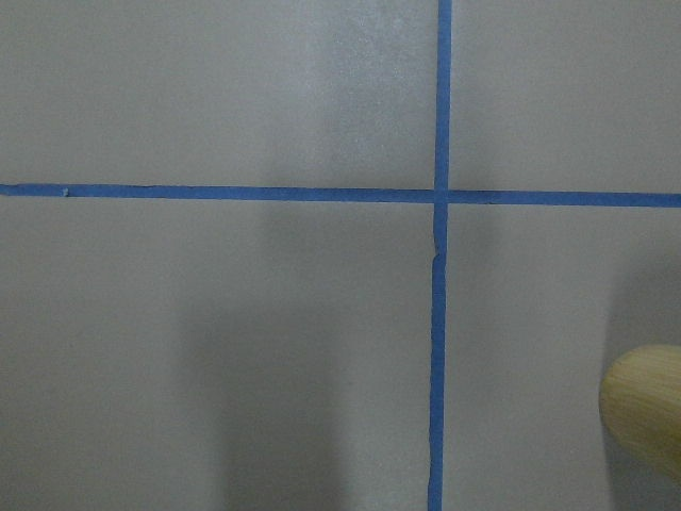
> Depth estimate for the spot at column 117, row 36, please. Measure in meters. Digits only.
0.390
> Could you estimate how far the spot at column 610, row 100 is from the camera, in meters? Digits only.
0.364
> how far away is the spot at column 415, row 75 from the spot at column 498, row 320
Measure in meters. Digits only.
0.194
